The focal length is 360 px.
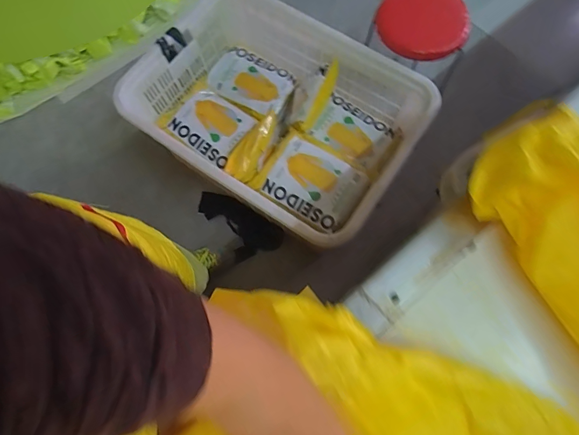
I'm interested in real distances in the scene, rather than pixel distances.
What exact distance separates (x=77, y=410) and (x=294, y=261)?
44.77 inches

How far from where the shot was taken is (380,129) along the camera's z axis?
115.9 centimetres

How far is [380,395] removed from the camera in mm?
349

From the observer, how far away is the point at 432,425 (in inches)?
13.85

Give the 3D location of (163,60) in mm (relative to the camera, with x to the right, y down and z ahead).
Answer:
(-374, -467, 1055)

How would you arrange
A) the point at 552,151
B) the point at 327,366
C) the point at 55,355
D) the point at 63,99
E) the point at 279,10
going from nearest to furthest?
the point at 55,355
the point at 327,366
the point at 552,151
the point at 279,10
the point at 63,99

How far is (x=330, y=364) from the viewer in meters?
0.344

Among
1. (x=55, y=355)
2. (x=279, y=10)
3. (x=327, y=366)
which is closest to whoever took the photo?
(x=55, y=355)

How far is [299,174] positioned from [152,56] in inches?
21.79

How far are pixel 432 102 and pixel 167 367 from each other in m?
1.036

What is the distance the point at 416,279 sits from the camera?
42.9 centimetres

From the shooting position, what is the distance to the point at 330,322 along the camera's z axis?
36.6cm

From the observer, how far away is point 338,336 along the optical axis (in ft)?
1.178

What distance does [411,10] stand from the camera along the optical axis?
102.7cm

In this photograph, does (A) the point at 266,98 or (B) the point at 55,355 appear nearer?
(B) the point at 55,355

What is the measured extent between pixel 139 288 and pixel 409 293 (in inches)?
13.67

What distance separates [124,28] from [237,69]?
601 mm

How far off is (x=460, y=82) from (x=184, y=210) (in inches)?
58.23

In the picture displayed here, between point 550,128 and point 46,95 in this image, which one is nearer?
point 550,128

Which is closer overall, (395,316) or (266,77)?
(395,316)

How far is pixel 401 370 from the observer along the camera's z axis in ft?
1.145

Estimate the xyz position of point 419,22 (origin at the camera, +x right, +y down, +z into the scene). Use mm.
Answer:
(373, -560, 1021)

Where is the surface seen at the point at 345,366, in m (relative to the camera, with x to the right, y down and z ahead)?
(0.055, 0.145, 0.346)
